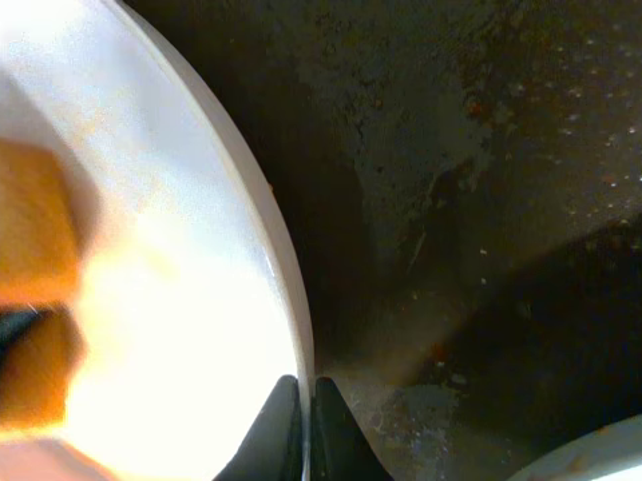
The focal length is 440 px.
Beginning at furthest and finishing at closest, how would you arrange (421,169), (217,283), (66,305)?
(66,305) → (217,283) → (421,169)

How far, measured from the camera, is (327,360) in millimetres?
107

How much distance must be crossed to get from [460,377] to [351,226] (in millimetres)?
40

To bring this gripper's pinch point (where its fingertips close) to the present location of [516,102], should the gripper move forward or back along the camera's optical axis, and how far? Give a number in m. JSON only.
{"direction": "back", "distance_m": 0.022}

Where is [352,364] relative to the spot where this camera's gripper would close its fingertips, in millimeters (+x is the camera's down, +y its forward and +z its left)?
(-5, 9, -11)

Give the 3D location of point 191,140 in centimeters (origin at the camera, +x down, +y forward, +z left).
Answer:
(-2.3, 10.1, 3.0)

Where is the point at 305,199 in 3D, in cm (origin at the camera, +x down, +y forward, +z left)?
(-0.9, 9.5, 0.3)

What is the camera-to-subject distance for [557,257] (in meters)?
0.078

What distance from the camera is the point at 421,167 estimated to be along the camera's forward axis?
0.082 meters

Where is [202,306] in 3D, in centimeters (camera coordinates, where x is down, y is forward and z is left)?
(1.8, 11.4, 3.1)

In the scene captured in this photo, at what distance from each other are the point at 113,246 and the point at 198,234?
0.030 m

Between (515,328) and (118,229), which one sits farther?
(118,229)

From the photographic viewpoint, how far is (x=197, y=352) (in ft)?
0.392

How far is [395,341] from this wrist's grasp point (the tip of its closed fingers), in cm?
2.4

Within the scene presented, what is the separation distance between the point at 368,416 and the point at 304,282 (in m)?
0.037

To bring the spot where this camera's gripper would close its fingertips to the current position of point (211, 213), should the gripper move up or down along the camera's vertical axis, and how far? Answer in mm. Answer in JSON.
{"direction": "up", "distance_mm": 41}

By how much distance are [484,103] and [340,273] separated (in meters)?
0.045

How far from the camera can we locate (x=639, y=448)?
0.074 m

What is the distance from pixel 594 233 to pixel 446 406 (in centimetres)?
4.8

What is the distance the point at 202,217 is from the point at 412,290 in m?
0.053

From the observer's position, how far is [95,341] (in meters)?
0.133

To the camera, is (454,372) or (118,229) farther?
(118,229)

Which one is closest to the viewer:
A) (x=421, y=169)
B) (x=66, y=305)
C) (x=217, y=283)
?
(x=421, y=169)

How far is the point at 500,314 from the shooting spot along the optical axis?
8.6 cm

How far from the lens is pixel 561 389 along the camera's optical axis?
86mm

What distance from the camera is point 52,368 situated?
130 millimetres
